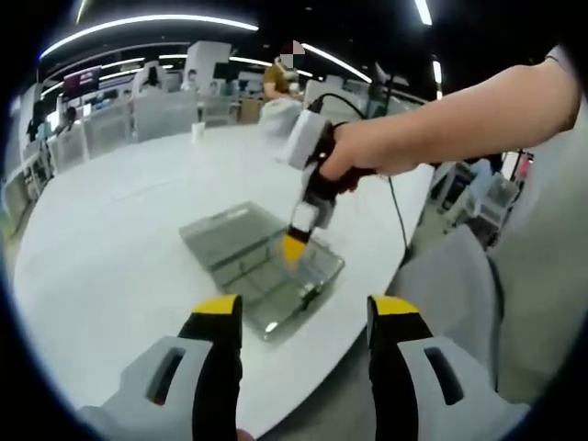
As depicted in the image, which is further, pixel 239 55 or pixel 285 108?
pixel 239 55

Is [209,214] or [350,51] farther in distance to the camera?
[350,51]

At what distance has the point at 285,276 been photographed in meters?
0.299

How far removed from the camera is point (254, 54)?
11.701ft

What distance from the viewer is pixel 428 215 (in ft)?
7.719

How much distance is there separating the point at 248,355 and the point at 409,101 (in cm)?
554.8

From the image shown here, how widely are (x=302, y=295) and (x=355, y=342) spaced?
0.108 m

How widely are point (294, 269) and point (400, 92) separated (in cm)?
528.0

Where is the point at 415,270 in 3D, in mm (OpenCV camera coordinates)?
(215, 108, 315)

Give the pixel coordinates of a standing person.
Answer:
(280, 78)

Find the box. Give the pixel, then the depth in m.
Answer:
[262,266], 0.305 m

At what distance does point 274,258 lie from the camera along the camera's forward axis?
0.324m

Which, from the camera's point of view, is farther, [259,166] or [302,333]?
[259,166]

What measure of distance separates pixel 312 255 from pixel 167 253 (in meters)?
0.256

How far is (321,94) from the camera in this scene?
3.684ft

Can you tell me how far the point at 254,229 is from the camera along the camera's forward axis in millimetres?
349

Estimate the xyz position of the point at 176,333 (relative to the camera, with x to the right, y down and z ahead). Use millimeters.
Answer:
(-162, 154, 177)

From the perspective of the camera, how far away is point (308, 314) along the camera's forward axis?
0.249m

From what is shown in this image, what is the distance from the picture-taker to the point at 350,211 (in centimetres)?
49.8
